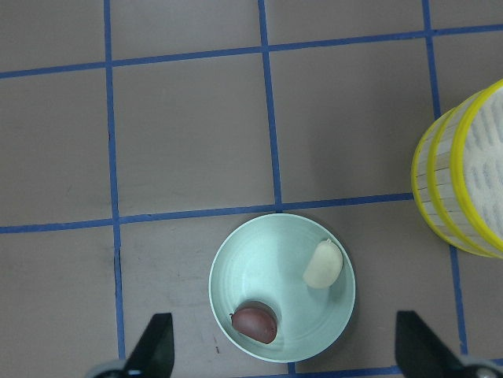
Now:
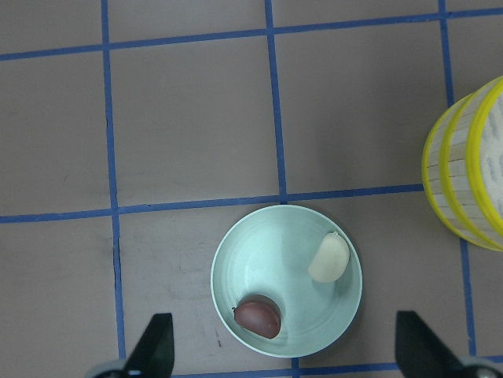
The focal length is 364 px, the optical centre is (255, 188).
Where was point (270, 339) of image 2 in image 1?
[267, 345]
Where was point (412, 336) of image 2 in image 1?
on the gripper
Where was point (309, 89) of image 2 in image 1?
[302, 103]
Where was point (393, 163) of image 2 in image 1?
[383, 173]
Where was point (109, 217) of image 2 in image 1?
[111, 227]
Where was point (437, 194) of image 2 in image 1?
[426, 202]
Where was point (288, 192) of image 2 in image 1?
[283, 201]
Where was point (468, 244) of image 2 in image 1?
[457, 250]
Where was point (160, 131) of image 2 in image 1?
[160, 144]
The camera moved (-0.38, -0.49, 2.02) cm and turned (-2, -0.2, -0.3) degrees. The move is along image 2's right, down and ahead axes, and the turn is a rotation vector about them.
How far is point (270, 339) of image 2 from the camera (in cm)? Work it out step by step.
Match in image 1: (267, 345)
Lens distortion: small
With the camera's turn undone = (267, 345) rotated by (2, 0.2, 0.3) degrees = (267, 330)
Shift in y = 330 - 339 = -9 px, too small to triangulate
Depth by eye ~ 49.4 cm
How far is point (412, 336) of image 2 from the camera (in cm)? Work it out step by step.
Match in image 1: it moves with the camera, so can't triangulate
Depth by eye ~ 13.1 cm
